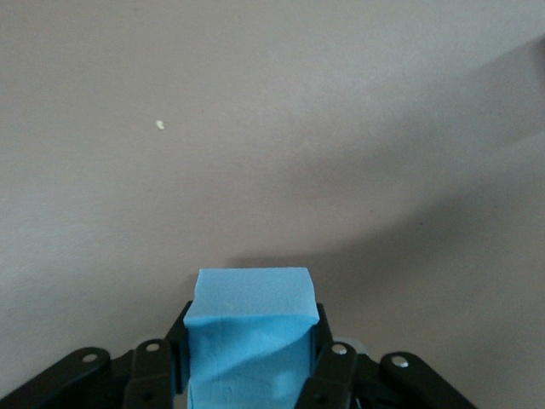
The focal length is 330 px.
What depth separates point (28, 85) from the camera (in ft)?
0.597

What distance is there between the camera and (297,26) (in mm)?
214

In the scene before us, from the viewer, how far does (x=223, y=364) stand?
0.135 metres

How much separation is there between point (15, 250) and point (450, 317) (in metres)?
0.271

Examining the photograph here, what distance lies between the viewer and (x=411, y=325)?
0.222 m

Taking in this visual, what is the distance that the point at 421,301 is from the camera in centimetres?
22.4

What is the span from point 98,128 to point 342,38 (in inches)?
6.44

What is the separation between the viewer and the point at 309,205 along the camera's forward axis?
0.211 metres

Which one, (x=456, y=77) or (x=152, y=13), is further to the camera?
(x=456, y=77)

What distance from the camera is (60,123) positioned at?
0.598 feet

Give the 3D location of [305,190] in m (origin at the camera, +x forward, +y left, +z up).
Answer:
(0.211, -0.019, 0.011)

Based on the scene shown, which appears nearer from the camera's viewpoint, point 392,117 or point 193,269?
point 193,269

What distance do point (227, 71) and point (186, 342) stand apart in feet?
0.516

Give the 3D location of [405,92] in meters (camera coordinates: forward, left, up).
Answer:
(0.225, -0.090, 0.079)

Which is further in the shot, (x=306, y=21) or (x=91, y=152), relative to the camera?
(x=306, y=21)

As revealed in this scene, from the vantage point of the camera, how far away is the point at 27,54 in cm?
18.3

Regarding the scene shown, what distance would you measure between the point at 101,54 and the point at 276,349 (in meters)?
0.188

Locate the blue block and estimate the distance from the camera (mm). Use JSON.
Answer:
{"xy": [249, 336], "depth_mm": 134}
